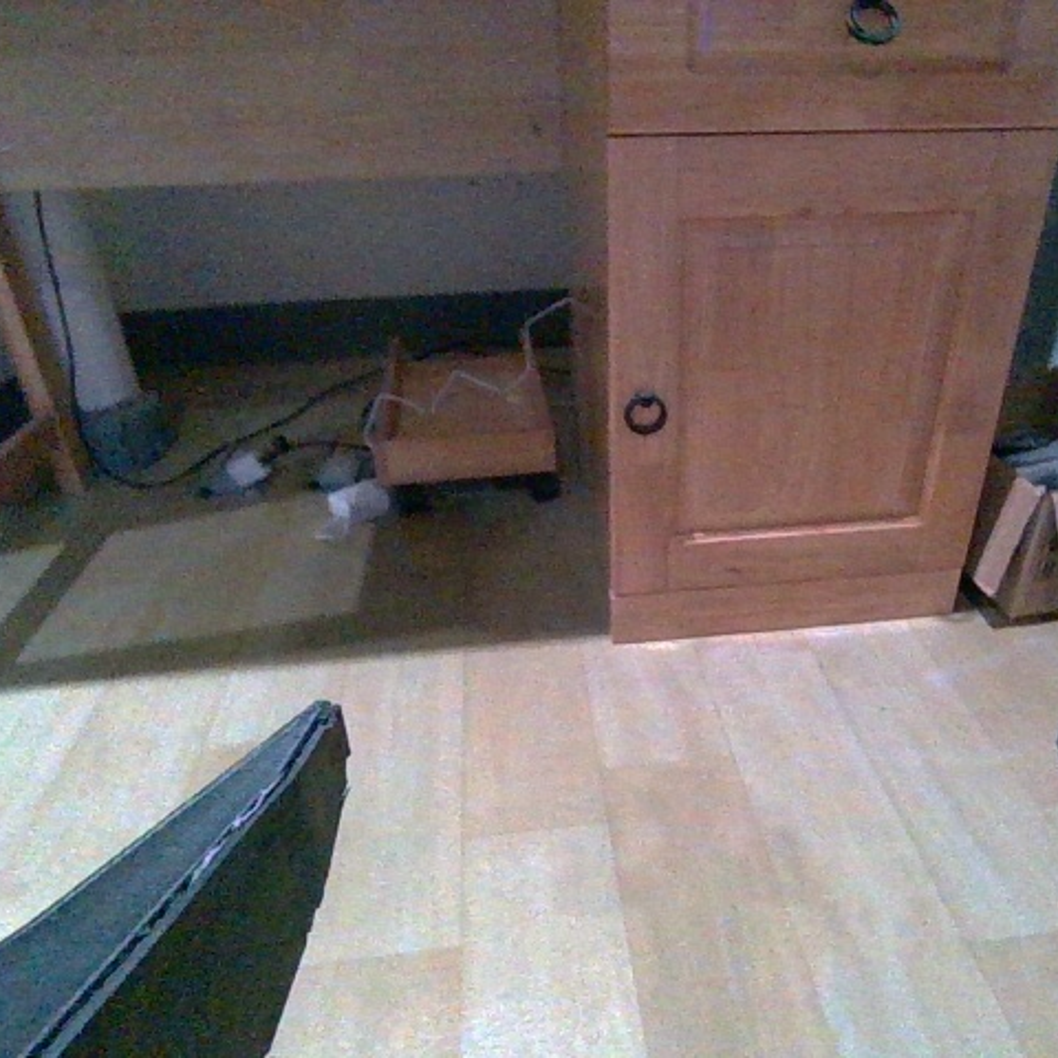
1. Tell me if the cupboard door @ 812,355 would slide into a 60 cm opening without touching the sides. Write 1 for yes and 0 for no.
1
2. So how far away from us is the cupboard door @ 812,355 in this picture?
864 mm
